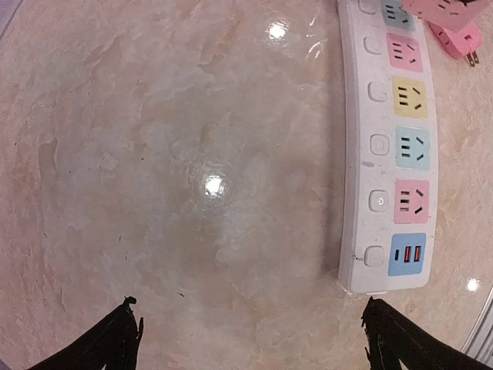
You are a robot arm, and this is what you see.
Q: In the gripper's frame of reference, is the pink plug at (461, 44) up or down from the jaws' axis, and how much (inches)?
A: 5.3 in up
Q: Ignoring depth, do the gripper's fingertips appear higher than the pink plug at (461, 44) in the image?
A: no
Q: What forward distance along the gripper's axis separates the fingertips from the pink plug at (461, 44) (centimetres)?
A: 18.2 cm
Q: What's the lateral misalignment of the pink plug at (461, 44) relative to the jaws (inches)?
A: 9.0 in right
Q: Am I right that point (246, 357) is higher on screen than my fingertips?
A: no
